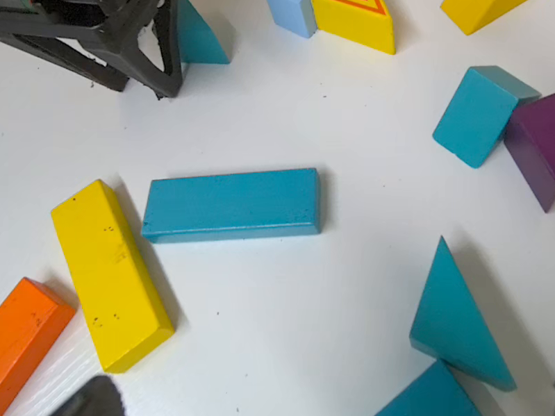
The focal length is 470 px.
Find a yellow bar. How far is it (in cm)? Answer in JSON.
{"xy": [110, 276], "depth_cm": 22.9}
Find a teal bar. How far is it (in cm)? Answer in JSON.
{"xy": [231, 203], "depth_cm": 23.7}
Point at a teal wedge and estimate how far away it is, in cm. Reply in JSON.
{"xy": [202, 37], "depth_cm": 28.9}
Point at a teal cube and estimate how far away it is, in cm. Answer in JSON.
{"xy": [480, 114], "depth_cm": 23.4}
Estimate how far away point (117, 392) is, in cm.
9.8
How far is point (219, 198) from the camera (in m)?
0.240
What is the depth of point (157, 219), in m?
0.239
